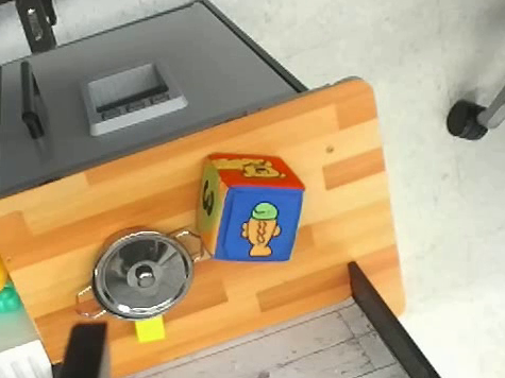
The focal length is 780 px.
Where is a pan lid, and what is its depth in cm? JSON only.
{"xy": [144, 268], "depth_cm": 79.1}
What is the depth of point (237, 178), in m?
0.693
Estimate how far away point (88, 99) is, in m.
0.923
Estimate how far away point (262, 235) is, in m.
0.696
